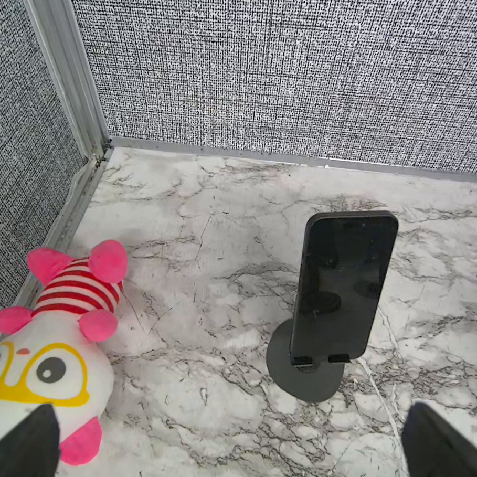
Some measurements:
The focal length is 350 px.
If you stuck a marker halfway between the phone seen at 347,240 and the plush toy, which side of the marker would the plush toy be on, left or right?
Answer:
Left
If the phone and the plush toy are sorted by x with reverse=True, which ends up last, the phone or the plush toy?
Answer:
The plush toy
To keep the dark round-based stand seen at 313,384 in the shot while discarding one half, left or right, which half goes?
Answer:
Left
